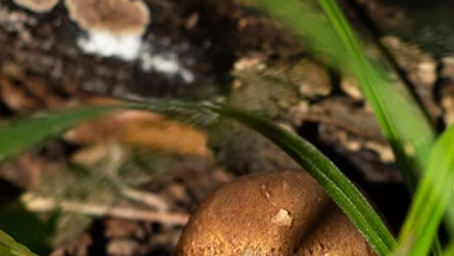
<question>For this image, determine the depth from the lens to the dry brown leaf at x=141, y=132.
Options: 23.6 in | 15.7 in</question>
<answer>23.6 in</answer>
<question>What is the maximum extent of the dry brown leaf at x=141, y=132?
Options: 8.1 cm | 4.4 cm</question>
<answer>8.1 cm</answer>
